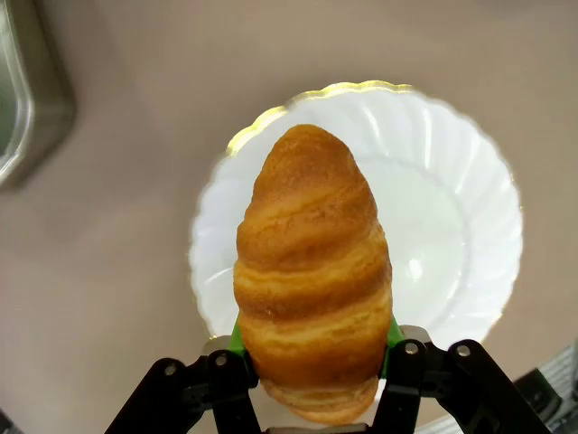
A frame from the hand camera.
- point x=394, y=56 or point x=86, y=214 farther away: point x=86, y=214
- distance camera to point x=230, y=61 (mm): 171
- point x=211, y=30 → point x=230, y=61 length (mm): 23
- shallower of point x=459, y=127 and point x=95, y=347: point x=459, y=127
